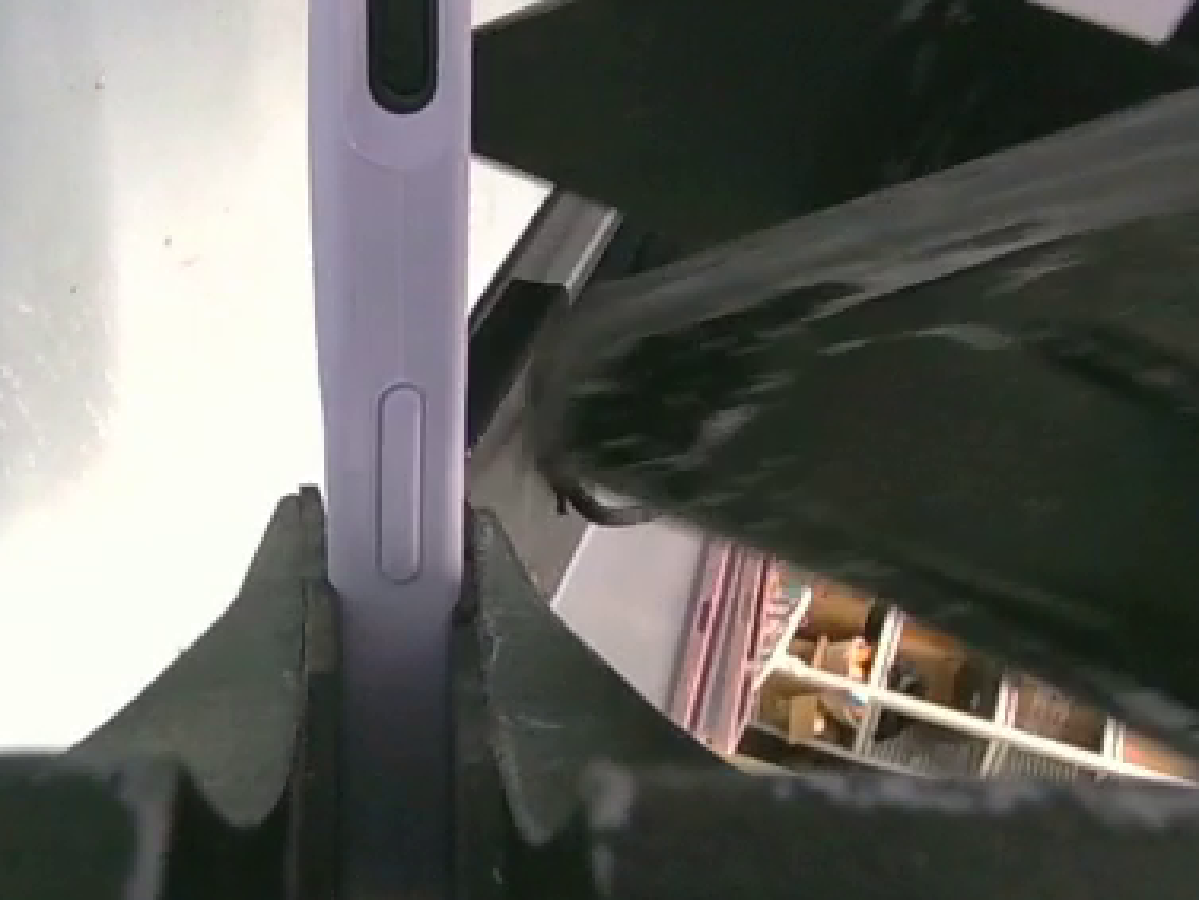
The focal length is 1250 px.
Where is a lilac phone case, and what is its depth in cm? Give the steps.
Position in the image: (392, 275)
Opposite edges: (316, 274), (466, 275)
Size in the image = sqrt((466 - 316)**2 + (275 - 274)**2) = 150 px
Physical size ~ 1.2 cm
Depth = focal length * physical size / size in the image = 1250 * 1.2 / 150 = 10.0 cm
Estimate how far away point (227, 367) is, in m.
0.242
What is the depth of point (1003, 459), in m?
0.088
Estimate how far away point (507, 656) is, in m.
0.094
